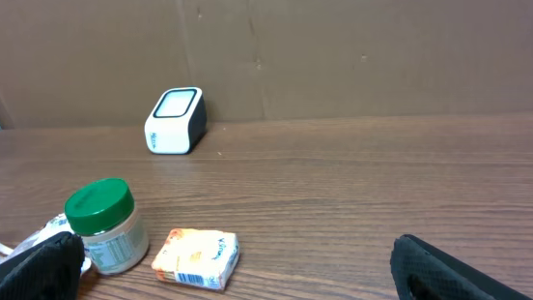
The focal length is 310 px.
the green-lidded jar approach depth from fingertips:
17.2 cm.
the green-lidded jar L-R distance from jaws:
13.9 cm left.
